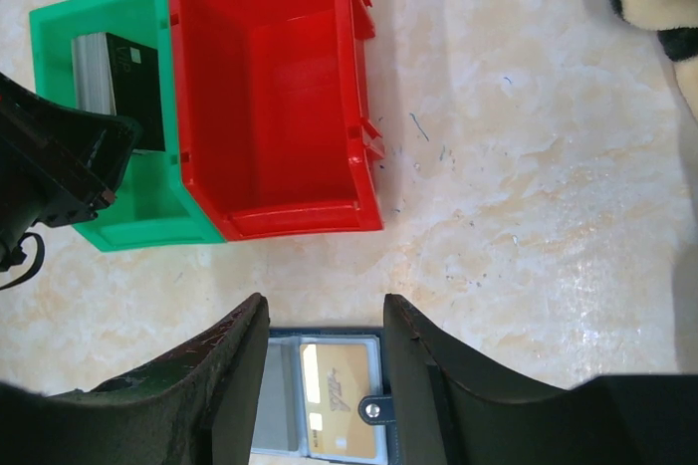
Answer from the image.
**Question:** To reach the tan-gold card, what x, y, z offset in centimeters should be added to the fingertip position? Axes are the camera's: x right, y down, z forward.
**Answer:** 0.0, 7.1, 17.5

